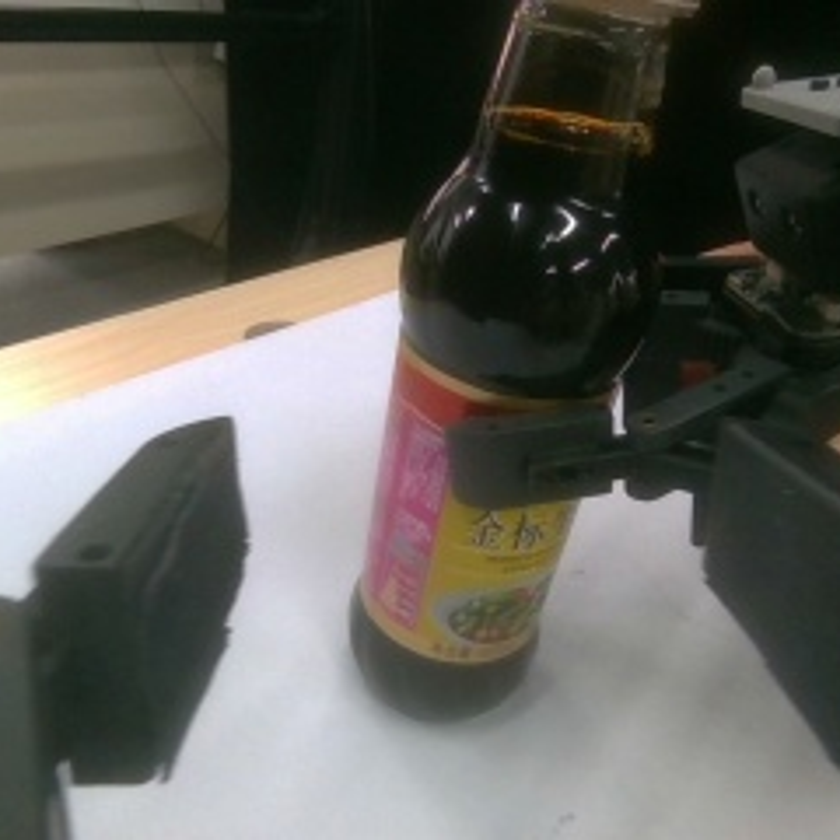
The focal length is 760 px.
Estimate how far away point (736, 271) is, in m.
0.225
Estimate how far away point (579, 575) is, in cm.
32.5
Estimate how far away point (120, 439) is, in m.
0.359
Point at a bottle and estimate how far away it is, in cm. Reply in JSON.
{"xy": [530, 295], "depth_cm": 16.7}
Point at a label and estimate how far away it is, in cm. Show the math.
Position in the image: (460, 561)
Opposite edges: (374, 494), (567, 526)
Span in the image = sqrt((567 - 374)^2 + (526 - 494)^2) = 196 px
Physical span: about 5.5 cm
Distance = focal length * physical span / span in the image = 760 * 5.5 / 196 = 21.3 cm
